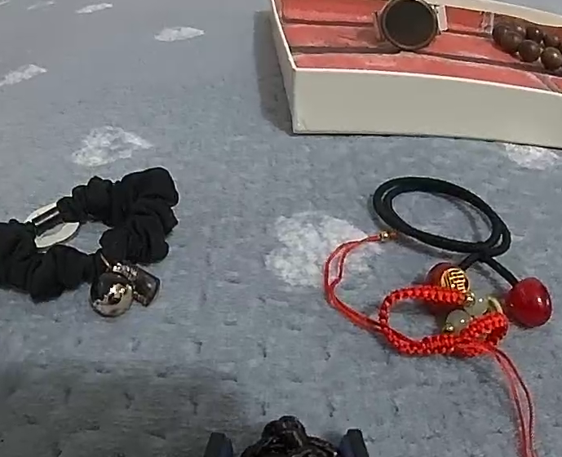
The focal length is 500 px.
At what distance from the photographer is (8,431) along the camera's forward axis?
4.47 inches

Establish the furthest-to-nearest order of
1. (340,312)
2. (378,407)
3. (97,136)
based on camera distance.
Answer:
(97,136) → (340,312) → (378,407)

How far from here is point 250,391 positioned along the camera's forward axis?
5.04 inches

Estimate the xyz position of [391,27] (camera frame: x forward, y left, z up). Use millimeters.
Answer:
(354, -81, 154)

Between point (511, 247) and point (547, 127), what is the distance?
0.363 feet

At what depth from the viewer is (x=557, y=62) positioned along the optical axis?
363mm

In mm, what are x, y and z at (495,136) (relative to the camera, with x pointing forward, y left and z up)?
(253, -114, 53)

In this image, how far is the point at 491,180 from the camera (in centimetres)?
22.0

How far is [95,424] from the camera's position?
4.65 inches

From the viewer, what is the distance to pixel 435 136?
0.254 m

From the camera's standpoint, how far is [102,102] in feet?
0.928

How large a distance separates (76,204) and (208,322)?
0.075m

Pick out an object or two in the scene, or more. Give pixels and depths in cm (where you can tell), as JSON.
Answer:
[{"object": "watch", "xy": [407, 23], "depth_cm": 35.1}, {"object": "tray", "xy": [488, 113], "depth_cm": 24.4}, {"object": "bed", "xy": [121, 394], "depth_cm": 12.6}, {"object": "wooden bead bracelet", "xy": [537, 43]}]

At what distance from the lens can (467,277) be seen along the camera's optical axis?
0.150 m

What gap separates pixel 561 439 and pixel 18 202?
0.735 feet

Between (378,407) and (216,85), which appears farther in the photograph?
(216,85)

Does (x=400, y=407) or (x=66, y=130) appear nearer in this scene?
(x=400, y=407)

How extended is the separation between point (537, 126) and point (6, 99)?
326 mm
